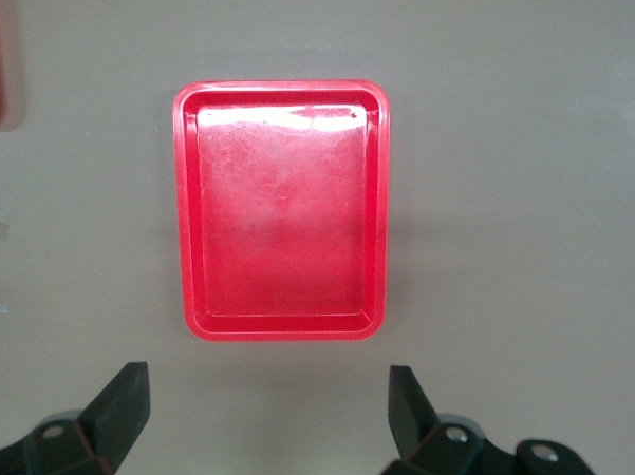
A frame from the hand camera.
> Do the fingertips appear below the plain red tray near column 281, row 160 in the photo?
yes
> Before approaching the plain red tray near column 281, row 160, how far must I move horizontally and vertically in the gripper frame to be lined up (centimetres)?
0.9 left, 10.1 up
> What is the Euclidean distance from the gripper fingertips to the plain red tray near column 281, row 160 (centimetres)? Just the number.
39.8
